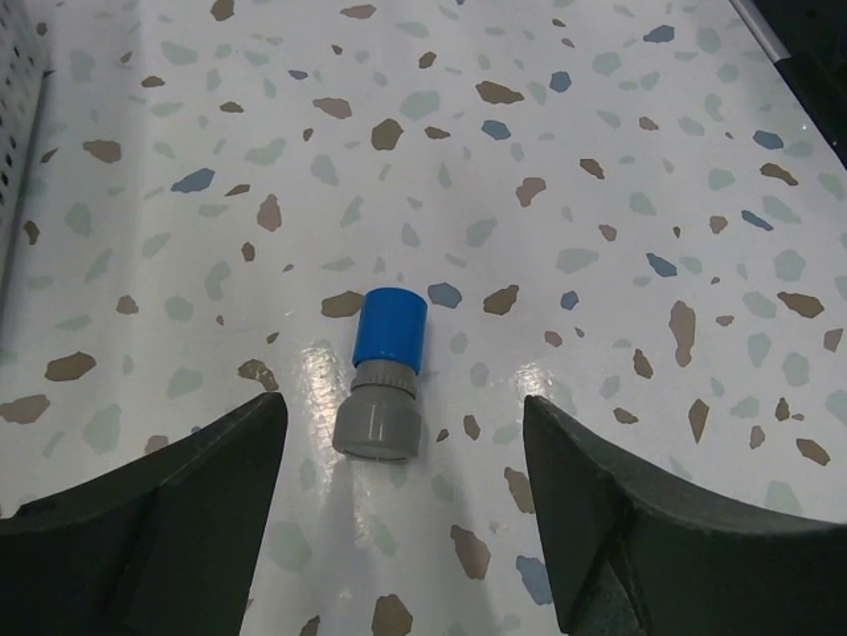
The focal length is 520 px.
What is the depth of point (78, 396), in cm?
21.5
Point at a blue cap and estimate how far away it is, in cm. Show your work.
Pixel: (392, 318)
Edge pixels: (359, 325), (422, 332)
Size in the image = √((422 - 359)² + (332 - 325)²) = 63 px
Real size ≈ 2.5 cm
Distance from the camera = focal length × real size / size in the image = 520 × 2.5 / 63 = 20.6 cm
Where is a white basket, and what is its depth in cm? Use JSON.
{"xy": [24, 93], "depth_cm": 25.0}
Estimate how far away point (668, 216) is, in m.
0.254
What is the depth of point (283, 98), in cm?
27.8
